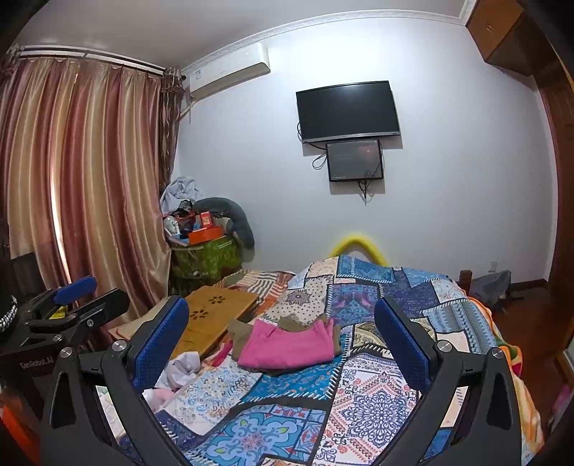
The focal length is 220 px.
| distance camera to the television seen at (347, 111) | 52.8in |
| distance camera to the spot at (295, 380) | 15.8in |
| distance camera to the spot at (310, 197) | 66.3in |
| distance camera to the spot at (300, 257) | 71.9in |
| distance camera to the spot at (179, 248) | 65.9in |
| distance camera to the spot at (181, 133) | 79.5in |
